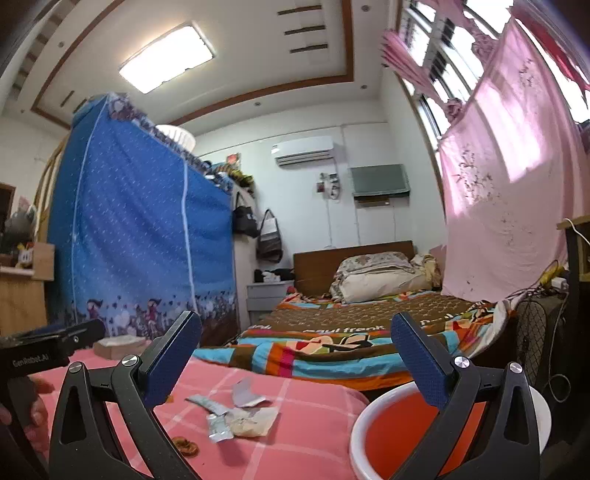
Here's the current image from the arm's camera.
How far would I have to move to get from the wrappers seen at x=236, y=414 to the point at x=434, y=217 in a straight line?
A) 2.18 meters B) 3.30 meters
A
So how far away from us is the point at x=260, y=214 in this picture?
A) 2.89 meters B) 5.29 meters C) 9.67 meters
A
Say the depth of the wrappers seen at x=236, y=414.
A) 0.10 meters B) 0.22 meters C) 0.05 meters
B
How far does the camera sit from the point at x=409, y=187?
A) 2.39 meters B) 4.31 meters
A
